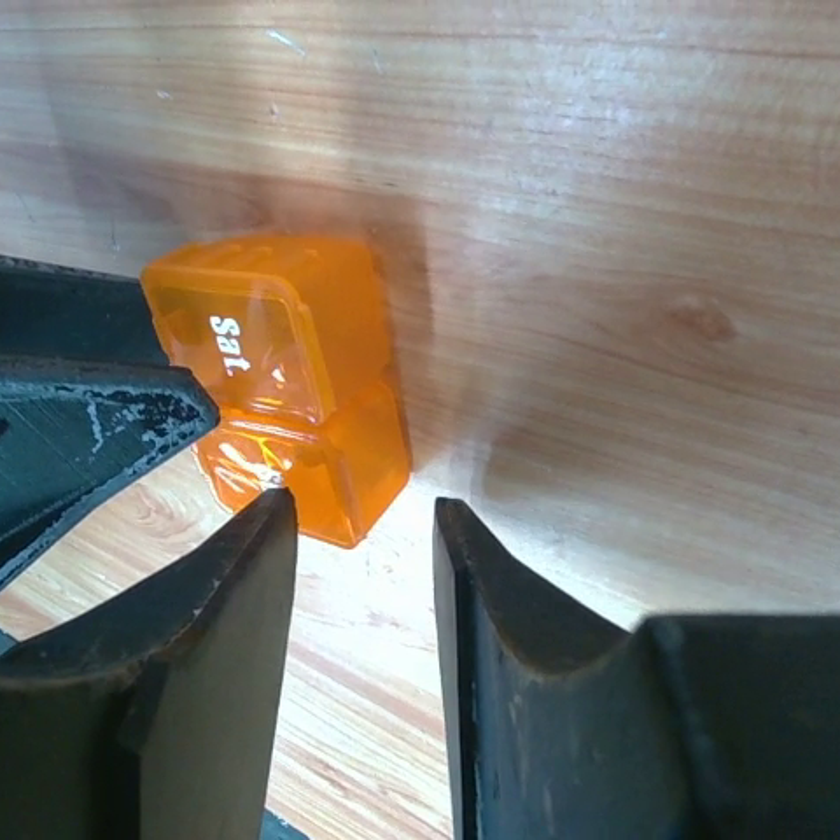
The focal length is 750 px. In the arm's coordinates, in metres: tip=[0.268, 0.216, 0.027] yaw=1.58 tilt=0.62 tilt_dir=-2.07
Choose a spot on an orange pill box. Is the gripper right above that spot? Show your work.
Orange pill box: at (263, 301)
Where the gripper would land: (363, 506)
Offset right in the image ≈ -0.014 m
Offset up in the image ≈ 0.044 m
Image right, in the arm's axes = (cos(yaw), sin(yaw)) = (cos(1.58), sin(1.58)) = (-0.009, 1.000)
Image up, in the arm's axes = (-sin(yaw), cos(yaw)) = (-1.000, -0.009)
Move = offset right * image right + offset up * image up = -0.014 * (-0.009, 1.000) + 0.044 * (-1.000, -0.009) = (-0.044, -0.014) m
Goal = tip + move = (0.268, 0.216) + (-0.044, -0.014) = (0.224, 0.202) m
Length of the move = sqrt((-0.044)^2 + (-0.014)^2) = 0.046 m
Lined up (within 0.02 m)? 0.046 >= 0.02, so no
